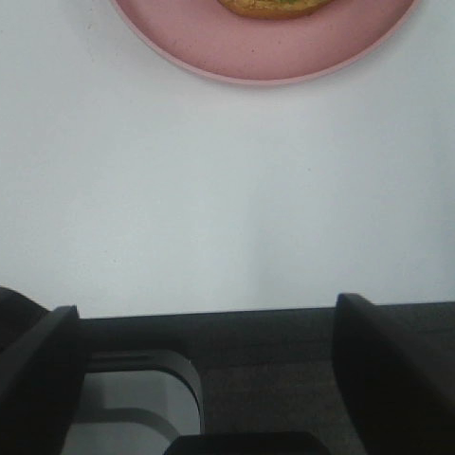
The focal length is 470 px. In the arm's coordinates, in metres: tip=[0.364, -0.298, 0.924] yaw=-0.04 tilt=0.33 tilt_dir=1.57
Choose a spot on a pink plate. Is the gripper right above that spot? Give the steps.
Pink plate: pixel (218, 45)
Where the gripper would land: (195, 249)
Error right in the image ≈ 0.013 m
Error up in the image ≈ 0.128 m
Image right, in the arm's axes = (cos(yaw), sin(yaw)) = (cos(-0.04), sin(-0.04)) = (0.999, -0.040)
Image up, in the arm's axes = (-sin(yaw), cos(yaw)) = (0.040, 0.999)
Move = error right * image right + error up * image up = 0.013 * (0.999, -0.040) + 0.128 * (0.040, 0.999) = (0.018, 0.127) m
New position = tip + move = (0.364, -0.298) + (0.018, 0.127) = (0.382, -0.171) m
Distance to move = sqrt(0.018^2 + 0.127^2) = 0.128 m
Lined up (within 0.02 m)? 0.128 >= 0.02, so no
